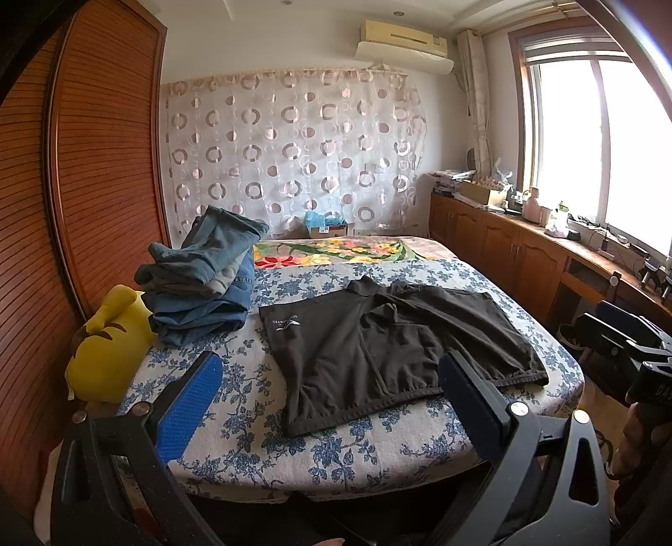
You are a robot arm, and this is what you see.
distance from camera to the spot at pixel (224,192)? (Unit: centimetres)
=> 203.0 centimetres.
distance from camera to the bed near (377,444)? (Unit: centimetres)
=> 23.2 centimetres.
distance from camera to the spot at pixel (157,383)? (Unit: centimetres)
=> 28.9 centimetres.
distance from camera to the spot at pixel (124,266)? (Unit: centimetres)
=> 79.6 centimetres.
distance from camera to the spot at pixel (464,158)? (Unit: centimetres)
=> 216.6 centimetres.
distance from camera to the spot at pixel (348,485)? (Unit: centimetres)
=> 19.7 centimetres.
